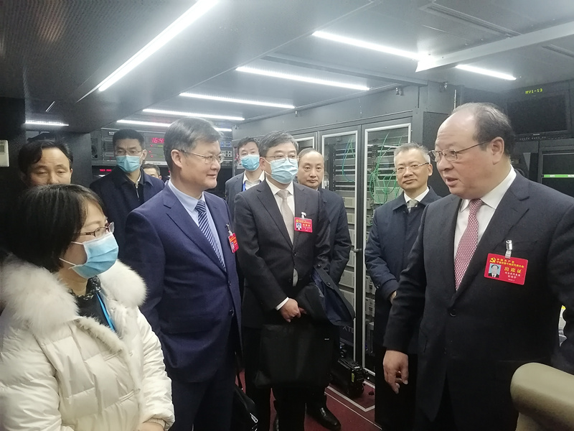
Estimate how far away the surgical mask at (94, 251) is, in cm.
112.0
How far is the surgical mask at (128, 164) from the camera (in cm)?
254.0
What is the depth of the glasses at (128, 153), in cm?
257.5
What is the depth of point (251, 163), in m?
2.84
